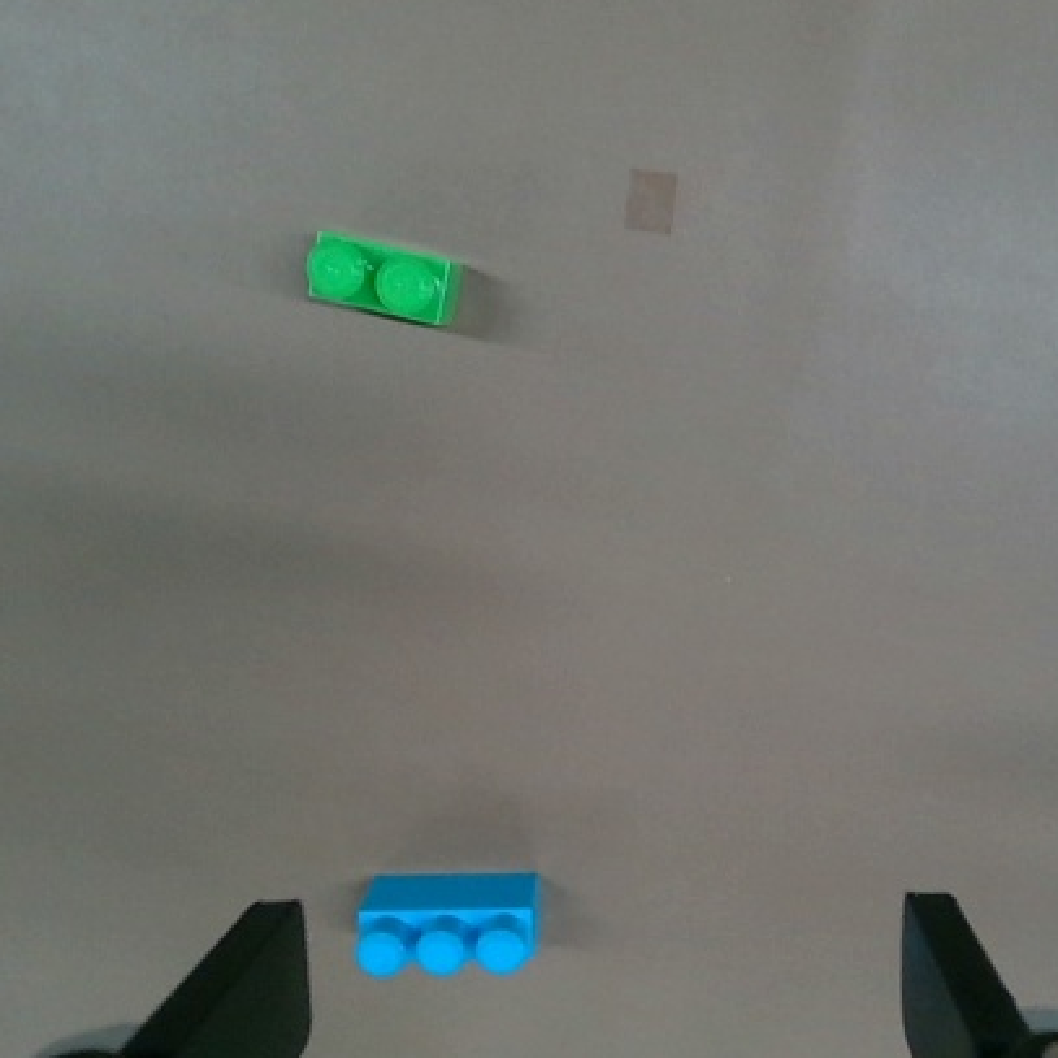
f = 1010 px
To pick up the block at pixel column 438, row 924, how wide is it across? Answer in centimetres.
5.5 centimetres
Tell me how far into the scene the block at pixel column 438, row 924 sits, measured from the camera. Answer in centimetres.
54.4 centimetres
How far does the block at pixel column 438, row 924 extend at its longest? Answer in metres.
0.095 metres
